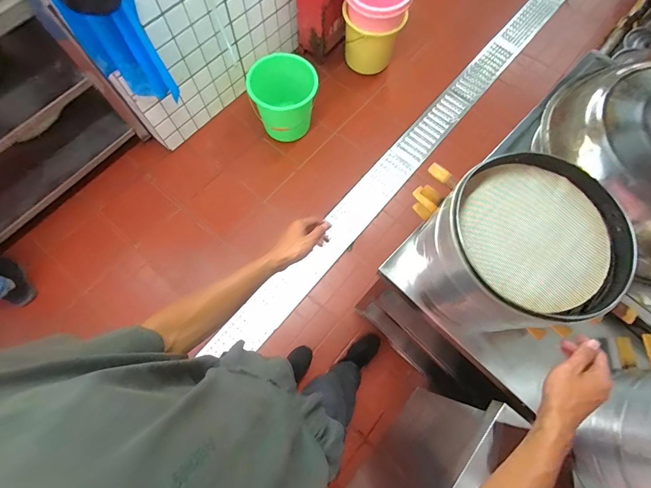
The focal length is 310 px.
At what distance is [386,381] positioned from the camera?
4.728ft

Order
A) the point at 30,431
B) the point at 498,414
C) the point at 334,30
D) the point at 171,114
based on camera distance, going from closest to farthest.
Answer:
1. the point at 30,431
2. the point at 498,414
3. the point at 171,114
4. the point at 334,30

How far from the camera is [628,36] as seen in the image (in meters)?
1.787

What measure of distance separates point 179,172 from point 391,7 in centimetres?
135.2

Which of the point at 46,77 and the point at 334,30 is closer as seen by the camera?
the point at 46,77

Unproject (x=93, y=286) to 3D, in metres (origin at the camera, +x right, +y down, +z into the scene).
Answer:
(-1.161, 0.213, 1.562)

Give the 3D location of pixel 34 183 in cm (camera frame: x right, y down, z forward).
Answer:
(-134.7, -28.2, 144.7)

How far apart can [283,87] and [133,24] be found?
25.75 inches

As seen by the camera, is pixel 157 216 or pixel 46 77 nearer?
pixel 46 77

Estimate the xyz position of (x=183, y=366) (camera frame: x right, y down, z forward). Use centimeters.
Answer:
(-17.2, 14.8, 37.8)

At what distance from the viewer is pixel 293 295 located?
59.98 inches

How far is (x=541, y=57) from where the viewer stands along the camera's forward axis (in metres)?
1.980

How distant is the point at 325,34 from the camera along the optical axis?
1785mm

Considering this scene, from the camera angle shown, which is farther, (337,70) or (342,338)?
(337,70)

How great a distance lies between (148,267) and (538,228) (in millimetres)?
1715

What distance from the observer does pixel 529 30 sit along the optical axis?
204.1cm

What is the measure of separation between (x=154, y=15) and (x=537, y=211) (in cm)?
147.7

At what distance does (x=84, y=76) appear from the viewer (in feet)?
4.089

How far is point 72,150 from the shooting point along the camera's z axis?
1563 mm

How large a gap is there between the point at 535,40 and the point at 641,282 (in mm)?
2048

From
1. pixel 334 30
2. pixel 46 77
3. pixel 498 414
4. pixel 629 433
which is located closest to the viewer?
pixel 629 433

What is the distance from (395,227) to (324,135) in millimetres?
662

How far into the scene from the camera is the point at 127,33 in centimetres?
104.9
